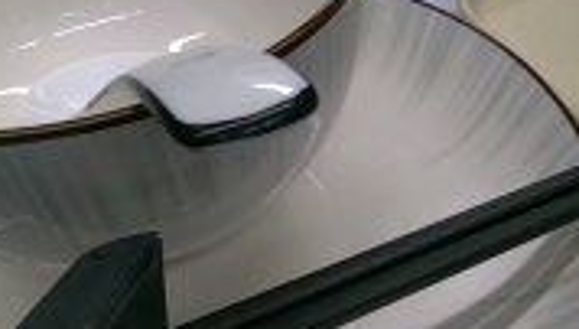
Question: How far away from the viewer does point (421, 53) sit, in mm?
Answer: About 197 mm.

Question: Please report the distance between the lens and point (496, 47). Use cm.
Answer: It's 18.1 cm away.

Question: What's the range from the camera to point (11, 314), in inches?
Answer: Depth: 6.5 in.

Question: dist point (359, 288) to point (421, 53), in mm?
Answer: The distance is about 106 mm.

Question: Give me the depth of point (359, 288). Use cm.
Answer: Roughly 10.7 cm from the viewpoint.

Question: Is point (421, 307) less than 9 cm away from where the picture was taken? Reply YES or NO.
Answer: NO.

